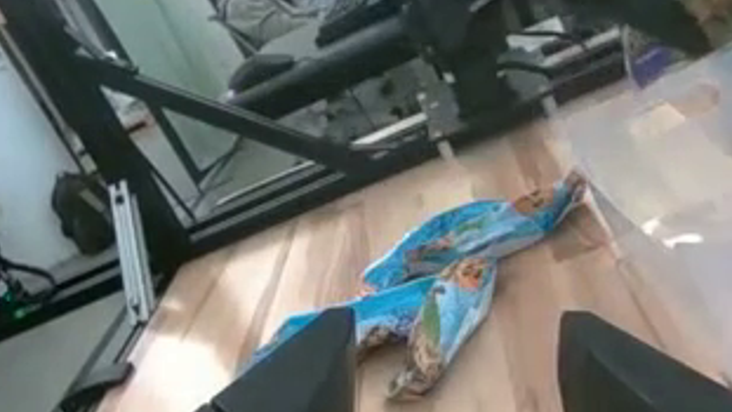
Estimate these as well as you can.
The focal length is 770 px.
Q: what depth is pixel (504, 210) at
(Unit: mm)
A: 536
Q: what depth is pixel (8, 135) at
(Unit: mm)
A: 3819
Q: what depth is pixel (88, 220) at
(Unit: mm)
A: 4083
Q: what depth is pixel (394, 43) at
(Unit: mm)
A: 1159
